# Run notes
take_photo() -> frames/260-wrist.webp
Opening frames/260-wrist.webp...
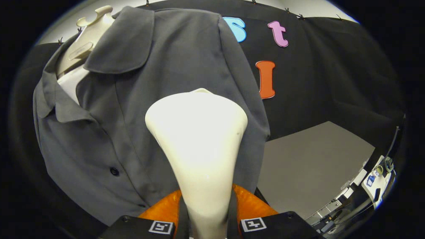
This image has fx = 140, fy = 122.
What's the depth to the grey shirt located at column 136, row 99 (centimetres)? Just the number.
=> 14.3
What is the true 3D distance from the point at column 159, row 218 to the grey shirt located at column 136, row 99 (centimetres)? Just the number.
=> 14.1
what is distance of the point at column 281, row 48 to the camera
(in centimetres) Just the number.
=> 82.1
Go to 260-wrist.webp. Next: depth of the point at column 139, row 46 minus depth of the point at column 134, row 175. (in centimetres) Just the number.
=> -3.0
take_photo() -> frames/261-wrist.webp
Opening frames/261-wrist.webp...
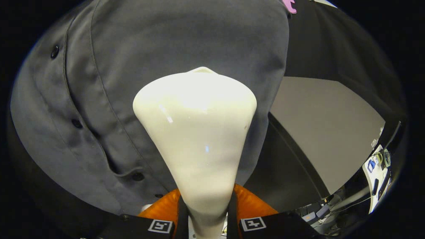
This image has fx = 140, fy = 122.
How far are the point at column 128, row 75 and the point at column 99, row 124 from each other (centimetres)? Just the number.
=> 6.4
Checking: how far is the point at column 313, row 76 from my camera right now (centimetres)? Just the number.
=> 90.6
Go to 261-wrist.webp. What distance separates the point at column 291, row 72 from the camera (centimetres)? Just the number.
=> 87.9
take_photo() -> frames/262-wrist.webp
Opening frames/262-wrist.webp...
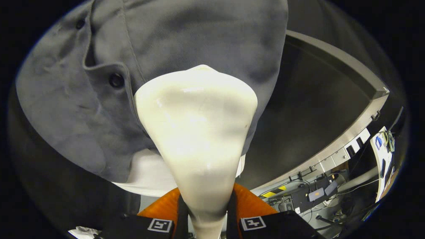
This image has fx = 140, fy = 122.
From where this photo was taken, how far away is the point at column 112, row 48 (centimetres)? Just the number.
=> 9.1
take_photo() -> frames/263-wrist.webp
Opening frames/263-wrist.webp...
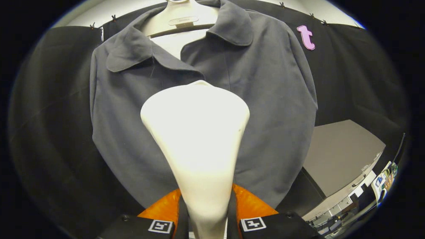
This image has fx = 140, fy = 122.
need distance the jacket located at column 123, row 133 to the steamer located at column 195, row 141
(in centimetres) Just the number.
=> 17.3
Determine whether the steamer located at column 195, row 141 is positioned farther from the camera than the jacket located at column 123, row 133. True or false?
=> false
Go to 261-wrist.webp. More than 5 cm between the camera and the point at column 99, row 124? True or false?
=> true
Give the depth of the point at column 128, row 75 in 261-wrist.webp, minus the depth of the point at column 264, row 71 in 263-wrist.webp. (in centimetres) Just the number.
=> -10.4
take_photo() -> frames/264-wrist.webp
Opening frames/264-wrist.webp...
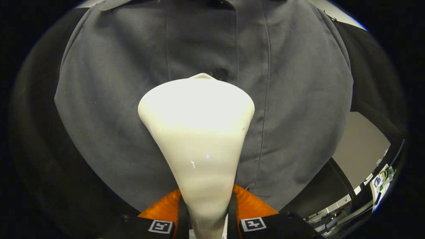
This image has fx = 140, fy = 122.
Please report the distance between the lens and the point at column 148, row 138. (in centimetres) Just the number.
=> 13.8
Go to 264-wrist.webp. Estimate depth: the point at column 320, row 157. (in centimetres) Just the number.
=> 18.6
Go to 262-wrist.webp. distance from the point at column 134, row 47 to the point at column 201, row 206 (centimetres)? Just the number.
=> 17.7
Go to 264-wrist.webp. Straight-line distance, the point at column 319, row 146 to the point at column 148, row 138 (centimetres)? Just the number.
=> 25.7
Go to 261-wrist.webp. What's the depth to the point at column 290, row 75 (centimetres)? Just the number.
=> 90.2
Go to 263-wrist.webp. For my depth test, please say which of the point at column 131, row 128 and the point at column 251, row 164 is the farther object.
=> point at column 251, row 164
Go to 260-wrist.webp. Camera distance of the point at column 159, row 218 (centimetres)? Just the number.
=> 6.6
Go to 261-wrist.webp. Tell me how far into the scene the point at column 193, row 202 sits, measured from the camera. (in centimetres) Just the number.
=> 9.4
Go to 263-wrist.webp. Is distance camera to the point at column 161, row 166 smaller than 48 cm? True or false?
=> true
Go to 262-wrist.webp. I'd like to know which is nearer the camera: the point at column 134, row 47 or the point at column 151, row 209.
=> point at column 151, row 209
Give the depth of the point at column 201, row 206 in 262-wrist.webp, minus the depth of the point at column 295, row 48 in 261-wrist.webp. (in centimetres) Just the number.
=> -64.7
